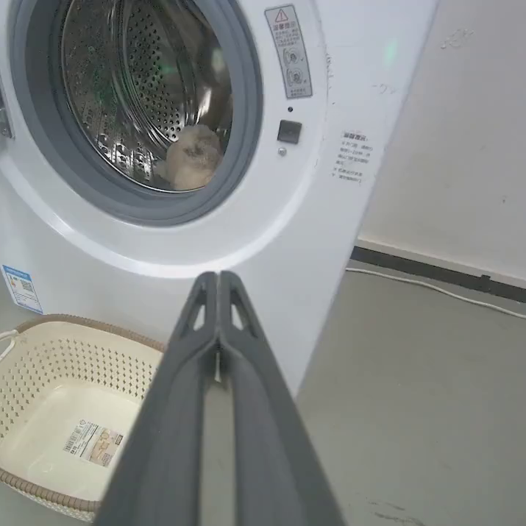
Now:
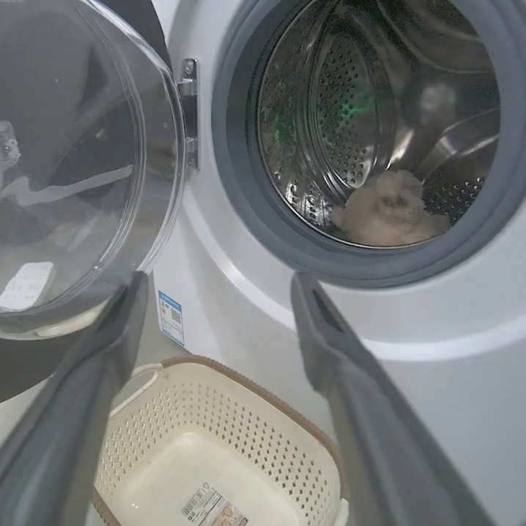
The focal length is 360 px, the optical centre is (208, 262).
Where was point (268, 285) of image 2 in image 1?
[98, 235]
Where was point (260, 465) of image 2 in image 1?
[127, 391]
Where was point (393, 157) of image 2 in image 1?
[200, 112]
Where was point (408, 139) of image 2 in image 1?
[208, 96]
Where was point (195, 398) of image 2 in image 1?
[58, 353]
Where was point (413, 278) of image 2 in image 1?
[205, 210]
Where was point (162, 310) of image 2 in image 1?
[11, 283]
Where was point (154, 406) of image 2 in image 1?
[18, 369]
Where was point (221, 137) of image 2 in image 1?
[27, 104]
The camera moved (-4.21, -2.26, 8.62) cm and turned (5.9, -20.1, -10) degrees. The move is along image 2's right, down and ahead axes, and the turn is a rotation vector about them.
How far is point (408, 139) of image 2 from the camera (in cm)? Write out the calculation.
Match in image 1: (208, 96)
Lens distortion: small
Corrected for the turn = (208, 96) rotated by (-5.9, 20.1, 10) degrees = (364, 142)
Parallax in x = 364 - 408 = -44 px
Pixels from centre = 364 - 208 = 156 px
Depth = (focal length * move right - pixels from centre * move ahead) / parallax = (360 * (-4.21) - 156 * 8.62) / (-44) = (-1515.6 - 1344.72) / (-44) = -2860.32 / (-44) = 65.0 cm
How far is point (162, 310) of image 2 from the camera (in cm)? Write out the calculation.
Match in image 1: (11, 283)
Lens distortion: small
Corrected for the turn = (11, 283) rotated by (-5.9, 20.1, 10) degrees = (149, 295)
Parallax in y = 295 - 310 = -15 px
Pixels from centre = 295 - 262 = 33 px
Depth = (focal length * move down - pixels from centre * move ahead) / parallax = (360 * (-2.26) - 33 * 8.62) / (-15) = (-813.6 - 284.46) / (-15) = -1098.06 / (-15) = 73.2 cm
